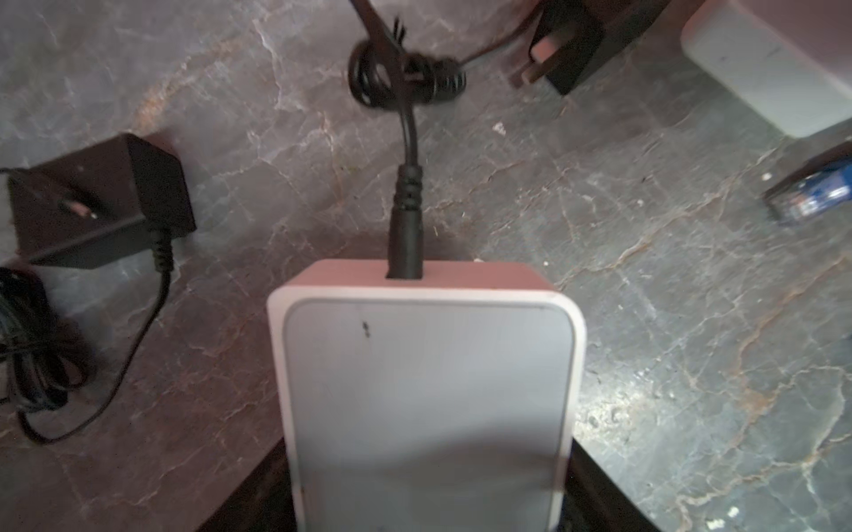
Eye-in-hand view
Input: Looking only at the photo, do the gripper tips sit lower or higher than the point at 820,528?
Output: higher
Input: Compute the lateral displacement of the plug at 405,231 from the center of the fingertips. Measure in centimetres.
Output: left: 0.3
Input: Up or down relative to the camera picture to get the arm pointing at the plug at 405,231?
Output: up
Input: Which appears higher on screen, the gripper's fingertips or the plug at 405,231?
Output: the plug at 405,231
